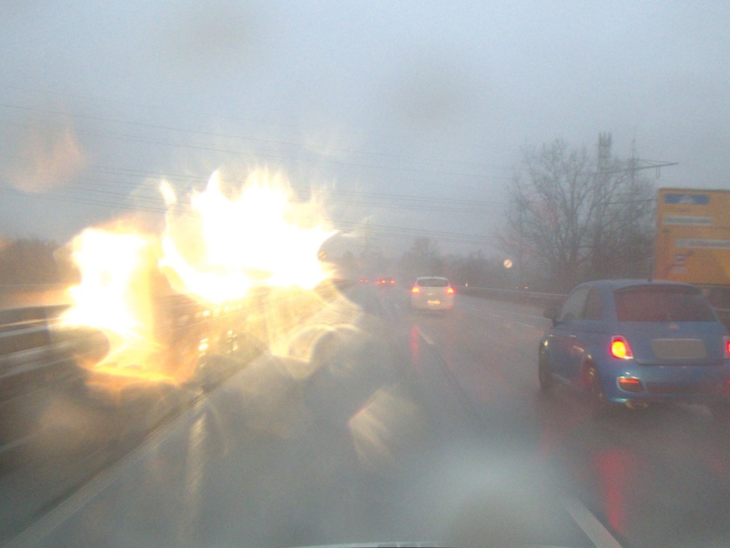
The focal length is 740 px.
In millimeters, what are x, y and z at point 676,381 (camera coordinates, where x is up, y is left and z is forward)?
(-917, -2803, 6511)

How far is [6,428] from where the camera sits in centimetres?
658

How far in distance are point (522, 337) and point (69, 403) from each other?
157 feet

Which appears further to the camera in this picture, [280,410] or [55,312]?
[55,312]

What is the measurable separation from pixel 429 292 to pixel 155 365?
56.9 feet

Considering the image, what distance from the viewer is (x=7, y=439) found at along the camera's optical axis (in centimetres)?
626

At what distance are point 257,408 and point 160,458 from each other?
2050 mm

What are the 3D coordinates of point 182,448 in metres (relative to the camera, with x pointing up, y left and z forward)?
(-1.52, 1.67, 6.86)

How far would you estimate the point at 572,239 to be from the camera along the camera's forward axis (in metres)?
26.8

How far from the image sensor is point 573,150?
1040 inches

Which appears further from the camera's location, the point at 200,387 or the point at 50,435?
the point at 200,387

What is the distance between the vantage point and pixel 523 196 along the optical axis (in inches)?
2104

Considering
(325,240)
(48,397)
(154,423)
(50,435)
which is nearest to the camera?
(48,397)

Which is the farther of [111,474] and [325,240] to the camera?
[325,240]

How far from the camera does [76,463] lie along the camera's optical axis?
6172 millimetres

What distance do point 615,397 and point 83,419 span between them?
5407 millimetres

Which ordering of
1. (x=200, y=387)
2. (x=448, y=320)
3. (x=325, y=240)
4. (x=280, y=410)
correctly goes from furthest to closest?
(x=325, y=240), (x=448, y=320), (x=200, y=387), (x=280, y=410)

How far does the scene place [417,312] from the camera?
27.4m

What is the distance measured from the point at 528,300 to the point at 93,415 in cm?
4810

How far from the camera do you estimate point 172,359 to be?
1181cm

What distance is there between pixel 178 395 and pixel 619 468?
5359mm

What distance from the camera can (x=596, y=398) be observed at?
258 inches

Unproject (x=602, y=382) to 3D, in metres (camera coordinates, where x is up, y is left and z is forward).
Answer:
(-0.94, -2.16, 6.62)
